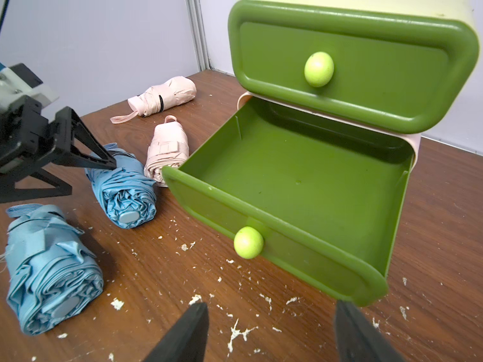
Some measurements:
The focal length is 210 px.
Q1. Would shoving the round green knob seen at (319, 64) rightward bring it closer to the middle of the picture?
A: yes
B: no
A1. B

Q2. After mirroring the image top-to-bottom, on which side of the gripper, left or right, would the round green knob sit?
A: right
B: left
A2. A

